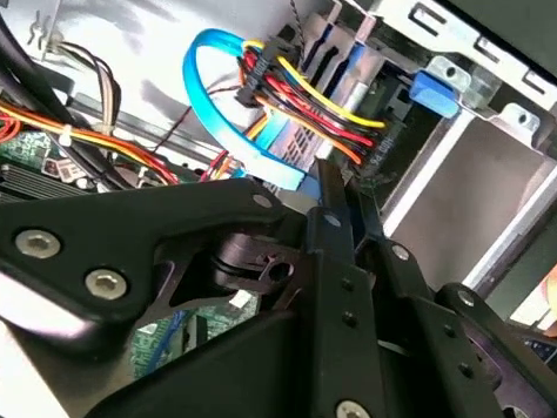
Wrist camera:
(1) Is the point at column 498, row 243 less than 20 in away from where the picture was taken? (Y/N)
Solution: Y
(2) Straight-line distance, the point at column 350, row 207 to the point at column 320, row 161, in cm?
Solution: Looks like 2.0 cm.
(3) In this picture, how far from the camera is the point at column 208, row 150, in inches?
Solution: About 12.9 in from the camera.
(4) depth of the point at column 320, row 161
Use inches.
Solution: 6.1 in, roughly.
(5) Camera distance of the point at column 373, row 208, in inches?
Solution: Its depth is about 5.6 in.
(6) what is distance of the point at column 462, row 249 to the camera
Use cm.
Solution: Approximately 22.7 cm.
